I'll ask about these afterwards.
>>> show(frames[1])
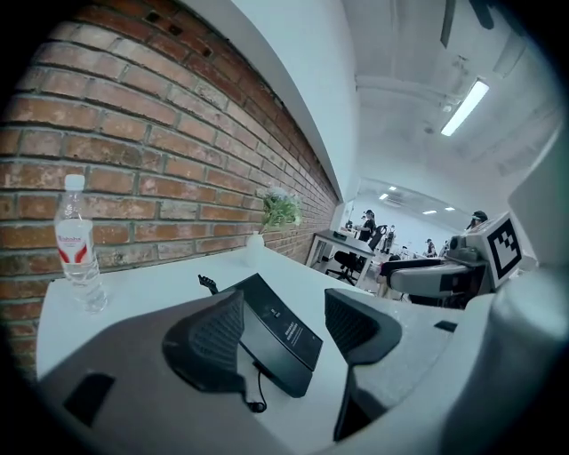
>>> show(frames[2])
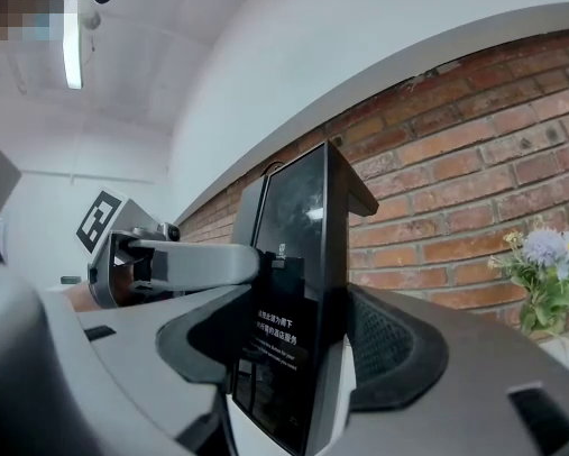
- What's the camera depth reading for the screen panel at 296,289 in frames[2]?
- 10.9cm
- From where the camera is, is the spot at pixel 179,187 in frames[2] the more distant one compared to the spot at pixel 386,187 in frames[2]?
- yes
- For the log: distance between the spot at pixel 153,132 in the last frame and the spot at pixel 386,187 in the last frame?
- 330.0cm
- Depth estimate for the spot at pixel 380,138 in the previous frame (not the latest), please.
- 226.2cm
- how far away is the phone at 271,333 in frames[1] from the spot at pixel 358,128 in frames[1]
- 309.4cm
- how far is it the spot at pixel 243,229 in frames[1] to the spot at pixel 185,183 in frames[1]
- 31.4cm
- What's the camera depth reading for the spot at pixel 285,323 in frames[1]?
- 20.3cm
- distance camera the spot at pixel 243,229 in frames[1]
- 58.6cm
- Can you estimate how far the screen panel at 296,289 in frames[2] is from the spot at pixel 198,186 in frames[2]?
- 110.7cm
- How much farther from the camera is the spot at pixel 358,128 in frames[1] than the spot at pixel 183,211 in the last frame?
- 66.7cm
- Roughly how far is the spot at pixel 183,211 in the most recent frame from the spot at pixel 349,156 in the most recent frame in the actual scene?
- 142.4cm
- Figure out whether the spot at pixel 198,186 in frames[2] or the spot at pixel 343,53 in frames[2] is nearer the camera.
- the spot at pixel 343,53 in frames[2]
